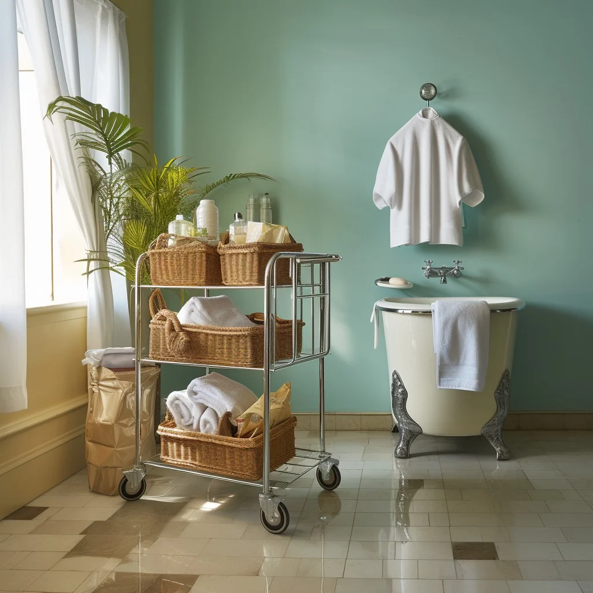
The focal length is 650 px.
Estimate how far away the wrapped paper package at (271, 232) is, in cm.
234.0
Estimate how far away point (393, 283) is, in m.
3.47
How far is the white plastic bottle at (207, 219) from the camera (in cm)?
244.9
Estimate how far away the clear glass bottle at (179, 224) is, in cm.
249.0
